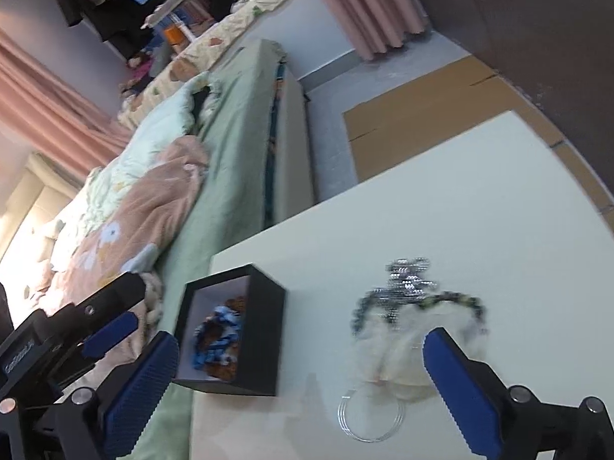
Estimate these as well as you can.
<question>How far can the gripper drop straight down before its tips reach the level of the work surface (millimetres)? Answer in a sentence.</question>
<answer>To bring its tips level with the work surface, the hand must descend 130 mm.</answer>
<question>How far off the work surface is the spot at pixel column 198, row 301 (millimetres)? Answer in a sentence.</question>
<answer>The spot at pixel column 198, row 301 is 42 mm above the work surface.</answer>
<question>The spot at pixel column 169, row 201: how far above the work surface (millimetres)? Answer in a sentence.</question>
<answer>The spot at pixel column 169, row 201 is 34 mm above the work surface.</answer>
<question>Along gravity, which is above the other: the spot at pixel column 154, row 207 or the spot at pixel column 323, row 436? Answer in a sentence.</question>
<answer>Of the spot at pixel column 154, row 207 and the spot at pixel column 323, row 436, the spot at pixel column 154, row 207 is higher.</answer>
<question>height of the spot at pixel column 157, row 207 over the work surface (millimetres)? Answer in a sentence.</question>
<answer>The spot at pixel column 157, row 207 is 49 mm above the work surface.</answer>
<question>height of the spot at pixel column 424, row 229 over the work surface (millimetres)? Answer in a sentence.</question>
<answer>Measured up from the work surface, the spot at pixel column 424, row 229 is at 0 mm.</answer>
